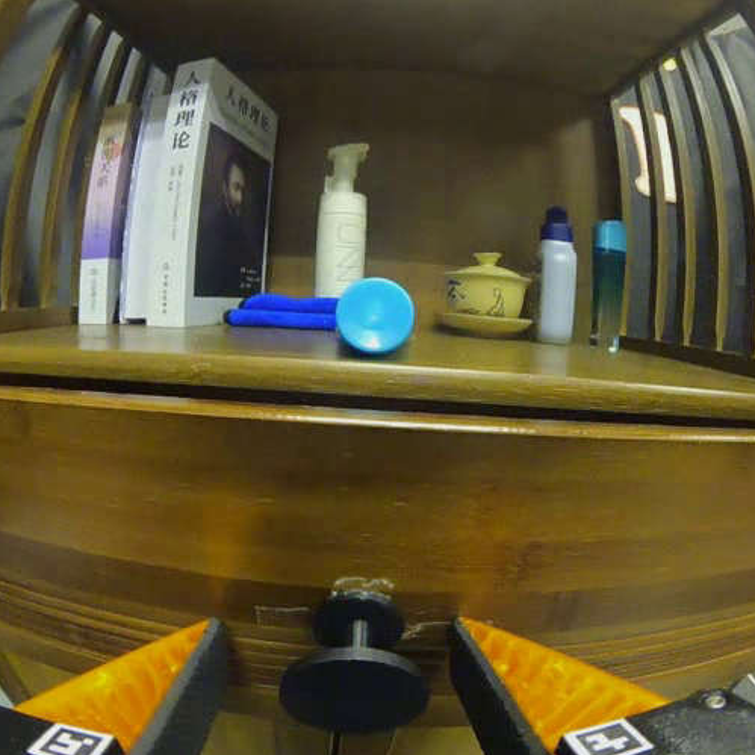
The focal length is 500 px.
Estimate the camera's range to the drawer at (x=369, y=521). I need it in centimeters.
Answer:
13.3cm.
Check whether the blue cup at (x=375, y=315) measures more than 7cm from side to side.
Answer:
No.
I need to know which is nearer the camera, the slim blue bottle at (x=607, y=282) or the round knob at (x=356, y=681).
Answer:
The round knob.
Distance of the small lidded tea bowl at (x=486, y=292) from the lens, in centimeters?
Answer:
38.7cm.
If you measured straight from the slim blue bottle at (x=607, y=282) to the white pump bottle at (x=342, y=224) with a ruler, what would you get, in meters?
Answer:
0.257m.
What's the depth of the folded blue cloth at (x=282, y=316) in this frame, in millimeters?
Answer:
371mm.
